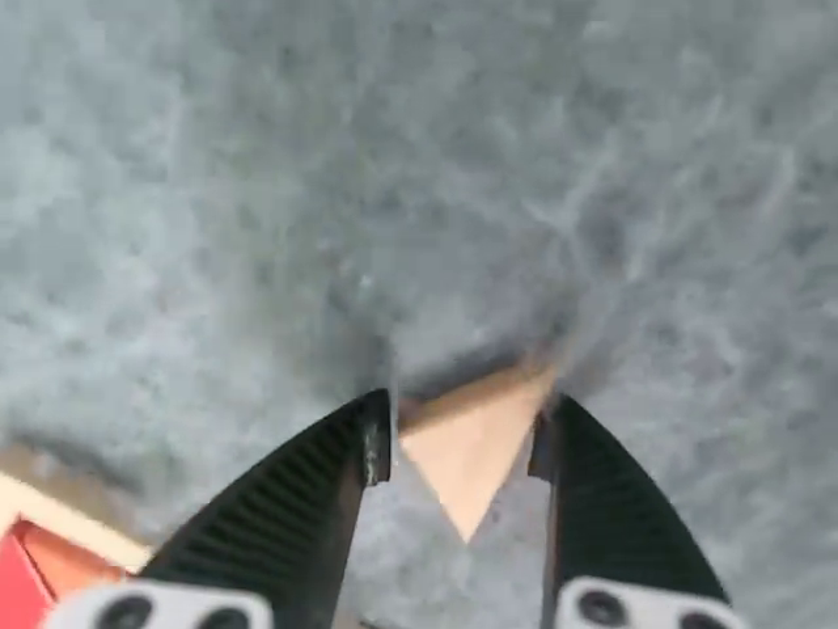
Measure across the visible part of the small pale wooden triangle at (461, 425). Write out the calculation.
Actual span: about 2.2 cm
Opposite edges: (424, 404), (515, 457)
Span in the image = sqrt((515 - 424)^2 + (457 - 404)^2) = 105 px
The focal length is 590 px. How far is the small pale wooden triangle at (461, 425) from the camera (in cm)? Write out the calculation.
Depth = focal length * actual span / span in the image = 590 * 2.2 / 105 = 12.4 cm
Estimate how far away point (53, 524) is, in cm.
13.0
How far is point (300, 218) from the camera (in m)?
0.108
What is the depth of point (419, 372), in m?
0.121
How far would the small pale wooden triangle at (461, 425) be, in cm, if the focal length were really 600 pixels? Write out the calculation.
Depth = focal length * actual span / span in the image = 600 * 2.2 / 105 = 12.6 cm
